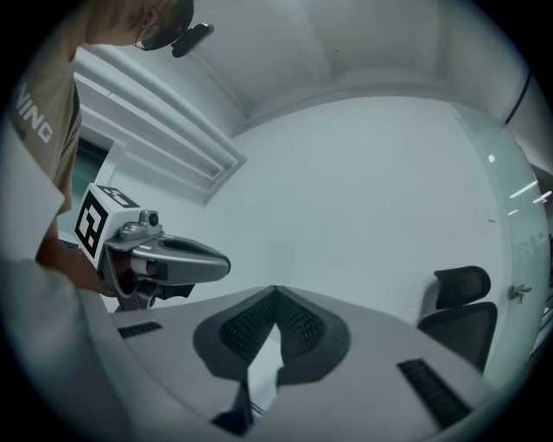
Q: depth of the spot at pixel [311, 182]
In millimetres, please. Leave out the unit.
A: 775
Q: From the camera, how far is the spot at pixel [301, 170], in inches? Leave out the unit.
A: 32.8
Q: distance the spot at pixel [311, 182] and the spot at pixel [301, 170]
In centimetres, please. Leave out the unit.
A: 12.8
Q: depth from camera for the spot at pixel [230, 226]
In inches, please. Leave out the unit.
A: 39.7
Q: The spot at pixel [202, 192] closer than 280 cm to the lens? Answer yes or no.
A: yes
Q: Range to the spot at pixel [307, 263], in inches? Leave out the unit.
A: 26.3
